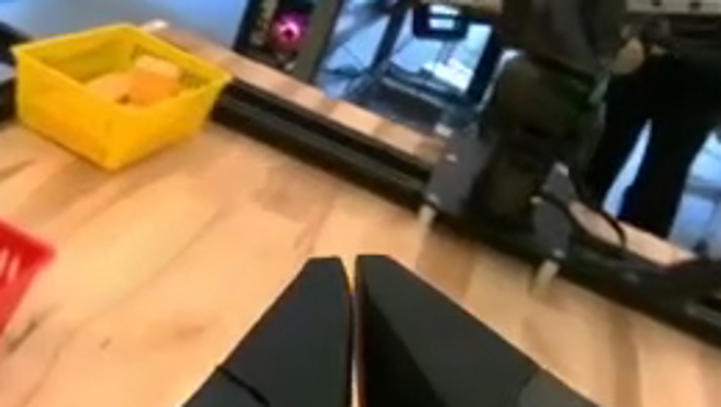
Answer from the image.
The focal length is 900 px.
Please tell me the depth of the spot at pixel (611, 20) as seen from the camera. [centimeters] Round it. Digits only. 51
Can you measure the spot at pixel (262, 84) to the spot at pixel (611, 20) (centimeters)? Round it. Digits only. 45
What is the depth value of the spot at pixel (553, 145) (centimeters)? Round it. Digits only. 74
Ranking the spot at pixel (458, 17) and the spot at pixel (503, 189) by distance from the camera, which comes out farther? spot at pixel (503, 189)
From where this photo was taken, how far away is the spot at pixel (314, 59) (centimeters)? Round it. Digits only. 217
